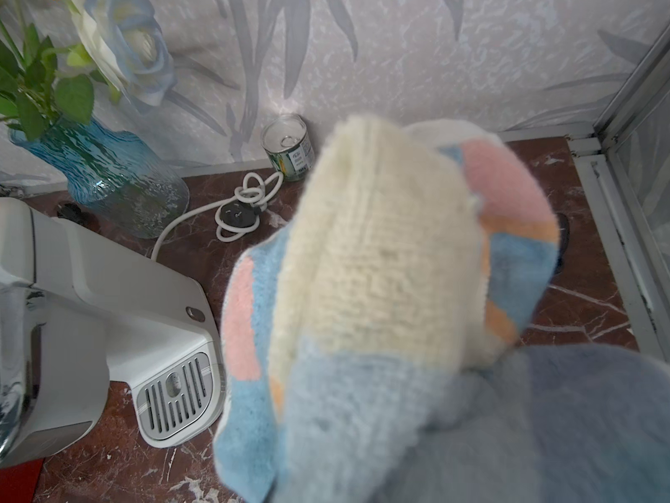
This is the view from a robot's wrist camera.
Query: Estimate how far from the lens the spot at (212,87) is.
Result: Roughly 42.6 centimetres.
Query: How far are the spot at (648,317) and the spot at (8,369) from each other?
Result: Roughly 58.3 centimetres.
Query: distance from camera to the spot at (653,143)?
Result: Roughly 37.9 centimetres.
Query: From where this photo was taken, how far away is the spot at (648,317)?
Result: Roughly 32.2 centimetres.
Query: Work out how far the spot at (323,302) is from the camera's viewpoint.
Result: Roughly 4.6 centimetres.
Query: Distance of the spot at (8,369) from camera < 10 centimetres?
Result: No.
